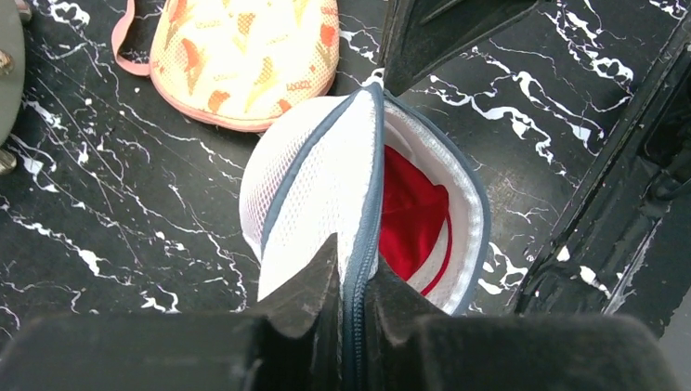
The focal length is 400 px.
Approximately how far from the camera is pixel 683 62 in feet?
1.291

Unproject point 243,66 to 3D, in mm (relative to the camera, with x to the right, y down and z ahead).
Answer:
(-88, -112, 351)

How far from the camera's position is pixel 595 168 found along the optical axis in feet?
1.249

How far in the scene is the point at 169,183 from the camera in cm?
38.5

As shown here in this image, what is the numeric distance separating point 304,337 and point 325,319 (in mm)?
23

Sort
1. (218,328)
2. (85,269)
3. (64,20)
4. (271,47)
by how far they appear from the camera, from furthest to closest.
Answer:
(64,20), (85,269), (271,47), (218,328)

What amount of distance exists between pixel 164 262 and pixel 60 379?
37.7 centimetres

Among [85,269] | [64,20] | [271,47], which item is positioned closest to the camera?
[271,47]

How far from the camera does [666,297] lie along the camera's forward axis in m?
0.362

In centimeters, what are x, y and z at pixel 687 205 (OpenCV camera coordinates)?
(33.0, 1.0, 37.3)

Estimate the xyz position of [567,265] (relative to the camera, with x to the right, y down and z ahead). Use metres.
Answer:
(0.208, 0.065, 0.368)

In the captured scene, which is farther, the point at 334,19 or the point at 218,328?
the point at 334,19

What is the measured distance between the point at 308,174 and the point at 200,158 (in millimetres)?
245

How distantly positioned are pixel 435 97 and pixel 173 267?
0.972 ft

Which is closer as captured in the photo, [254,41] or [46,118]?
[254,41]

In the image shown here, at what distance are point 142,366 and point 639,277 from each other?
1.468 feet

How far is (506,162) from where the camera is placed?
383mm

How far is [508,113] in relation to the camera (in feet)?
1.277

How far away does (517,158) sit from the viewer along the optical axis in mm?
383

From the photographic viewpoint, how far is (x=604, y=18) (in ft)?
1.315

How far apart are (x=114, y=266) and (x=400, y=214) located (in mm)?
294

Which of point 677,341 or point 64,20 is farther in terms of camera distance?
point 64,20

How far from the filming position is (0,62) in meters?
0.341
